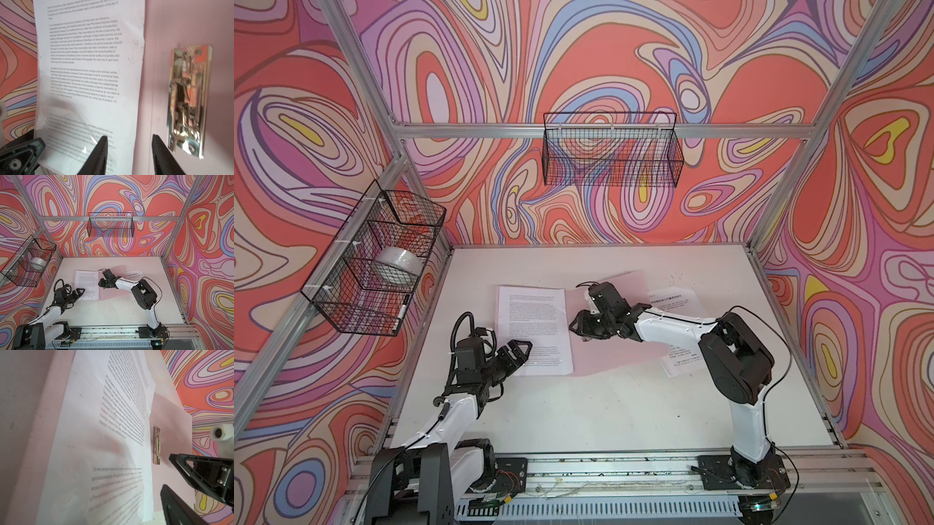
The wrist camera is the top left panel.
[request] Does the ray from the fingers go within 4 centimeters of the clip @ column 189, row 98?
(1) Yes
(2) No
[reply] 2
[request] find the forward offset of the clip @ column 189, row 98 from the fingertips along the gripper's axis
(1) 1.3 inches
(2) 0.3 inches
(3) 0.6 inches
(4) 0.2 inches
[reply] 1
